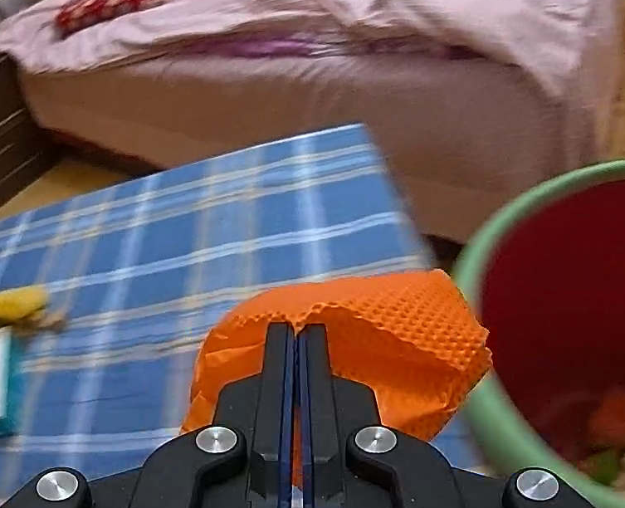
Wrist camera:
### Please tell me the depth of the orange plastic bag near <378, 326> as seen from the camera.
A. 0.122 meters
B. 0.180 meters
A

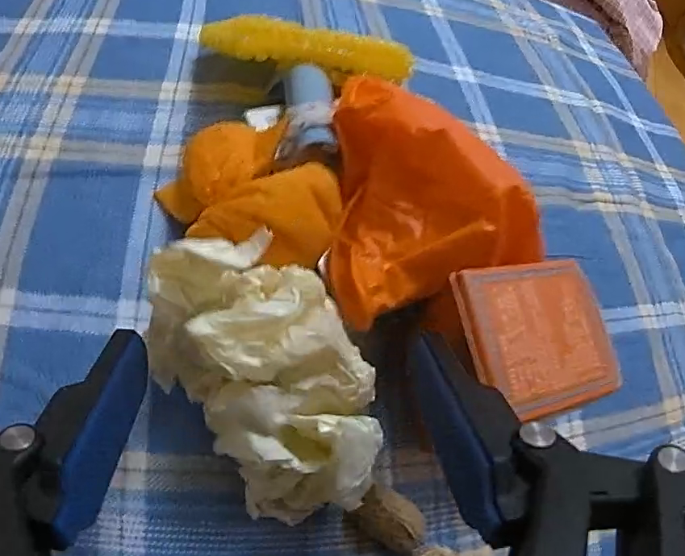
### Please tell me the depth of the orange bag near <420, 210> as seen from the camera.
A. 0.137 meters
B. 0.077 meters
A

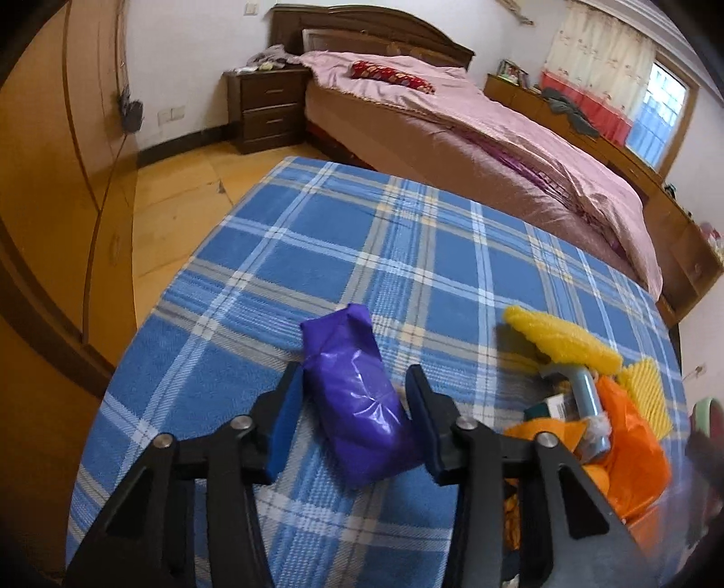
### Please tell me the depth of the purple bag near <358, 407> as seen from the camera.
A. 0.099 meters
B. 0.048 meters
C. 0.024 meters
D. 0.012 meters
A

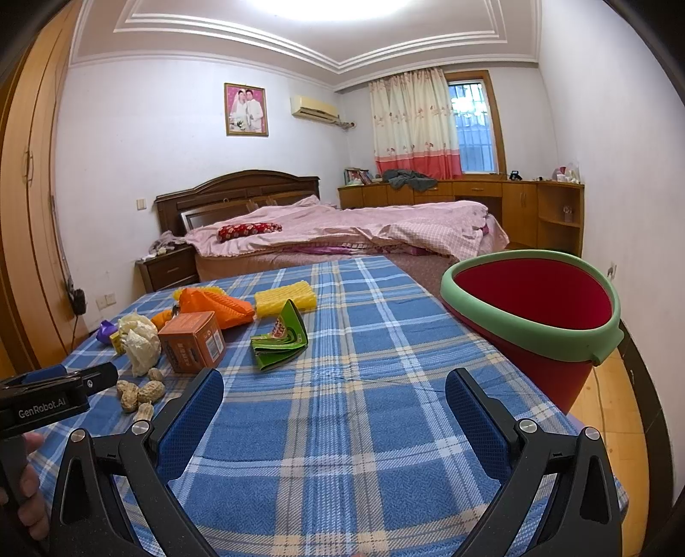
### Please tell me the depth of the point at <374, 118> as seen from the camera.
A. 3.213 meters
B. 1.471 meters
A

